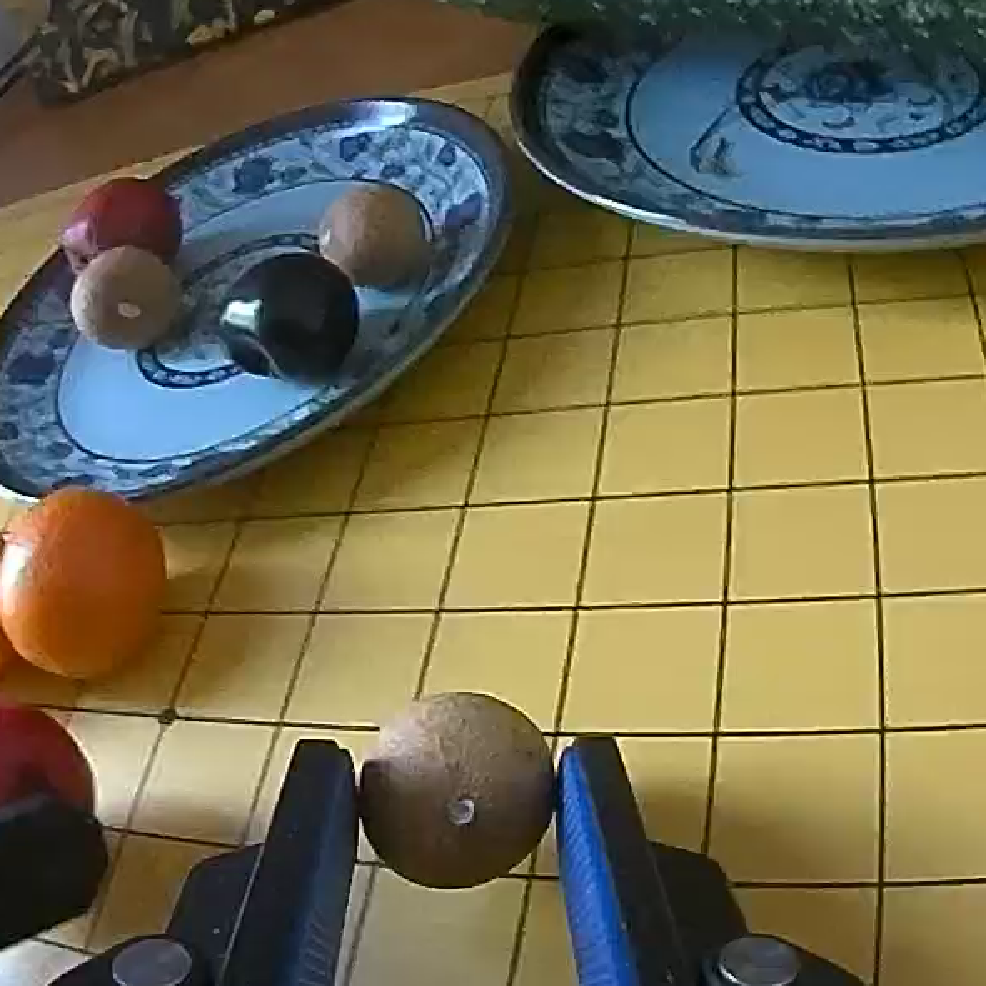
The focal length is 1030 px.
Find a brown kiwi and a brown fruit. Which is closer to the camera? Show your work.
Brown kiwi: pixel (454, 788), depth ≈ 11.5 cm
Brown fruit: pixel (371, 231), depth ≈ 21.4 cm
Depths: 11.5 < 21.4
Closer to the camera: brown kiwi
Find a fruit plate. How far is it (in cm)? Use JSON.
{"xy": [157, 419], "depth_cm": 22.7}
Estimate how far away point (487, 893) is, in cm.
13.5
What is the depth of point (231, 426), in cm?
21.6
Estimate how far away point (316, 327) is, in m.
0.202
